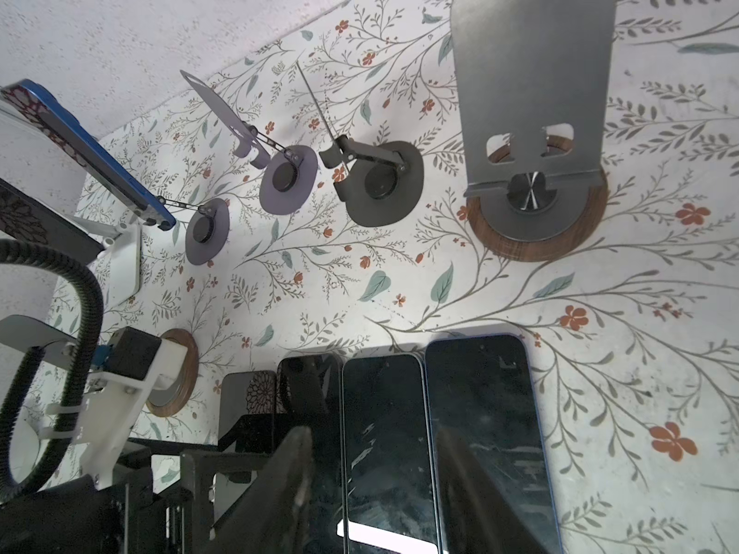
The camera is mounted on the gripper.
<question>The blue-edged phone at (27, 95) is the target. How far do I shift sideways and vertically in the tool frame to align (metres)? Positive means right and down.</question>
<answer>[-0.276, -0.095]</answer>
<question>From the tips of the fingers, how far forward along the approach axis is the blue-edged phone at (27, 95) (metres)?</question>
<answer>0.212</answer>
